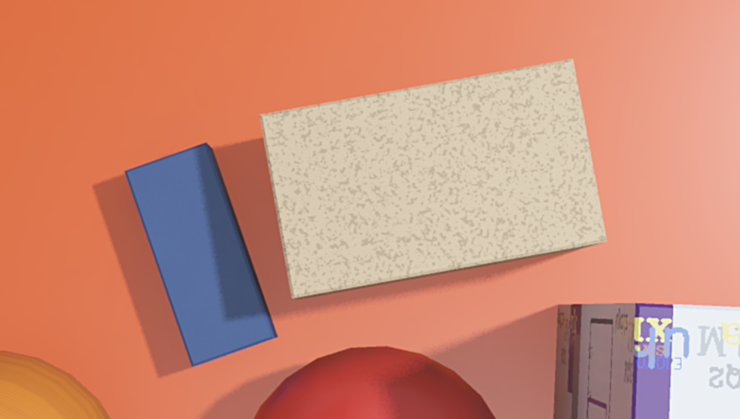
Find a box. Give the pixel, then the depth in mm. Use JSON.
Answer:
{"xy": [433, 179], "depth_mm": 486}

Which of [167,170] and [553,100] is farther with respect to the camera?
[167,170]

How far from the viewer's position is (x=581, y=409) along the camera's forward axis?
47.0 centimetres

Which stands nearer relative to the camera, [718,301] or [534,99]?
[534,99]

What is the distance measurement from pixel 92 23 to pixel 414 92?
11.7 centimetres

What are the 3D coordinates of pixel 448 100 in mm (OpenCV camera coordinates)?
(21, -29, 487)

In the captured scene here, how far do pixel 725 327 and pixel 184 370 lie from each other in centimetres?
20.8

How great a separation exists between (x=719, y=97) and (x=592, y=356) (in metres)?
0.127

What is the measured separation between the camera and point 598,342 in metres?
0.443

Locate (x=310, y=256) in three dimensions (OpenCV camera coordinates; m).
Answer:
(-0.016, 0.012, 0.485)

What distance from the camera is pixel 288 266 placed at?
0.485m

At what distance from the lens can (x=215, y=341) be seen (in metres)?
0.521

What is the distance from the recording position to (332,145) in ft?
1.595

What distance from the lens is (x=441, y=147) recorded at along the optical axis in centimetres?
48.6

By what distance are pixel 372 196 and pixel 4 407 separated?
11.2 cm

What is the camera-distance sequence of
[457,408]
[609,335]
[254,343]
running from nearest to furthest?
[609,335] → [457,408] → [254,343]

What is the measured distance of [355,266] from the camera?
48.4 cm

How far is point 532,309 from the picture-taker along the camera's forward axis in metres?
0.543
